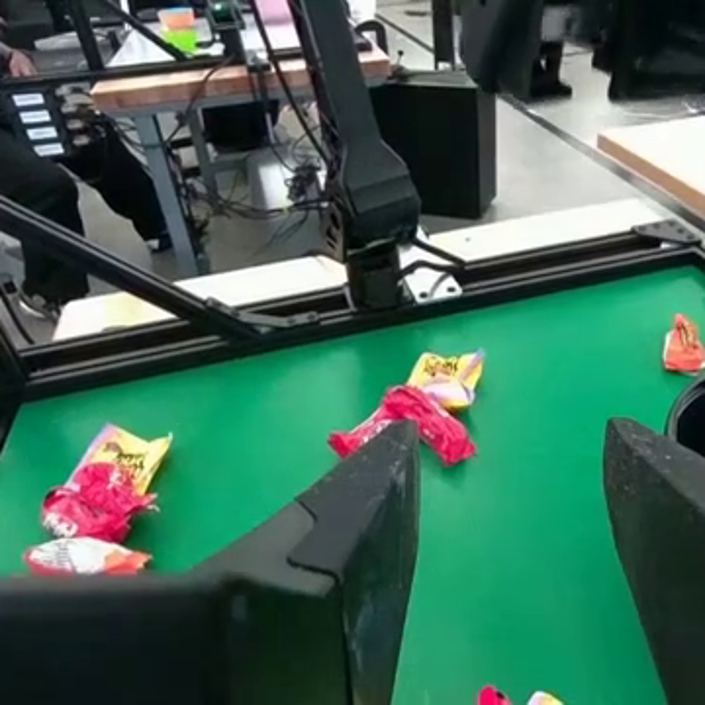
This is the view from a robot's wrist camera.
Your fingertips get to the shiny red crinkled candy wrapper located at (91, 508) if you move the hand 268mm to the left, 211mm down and 288mm forward.
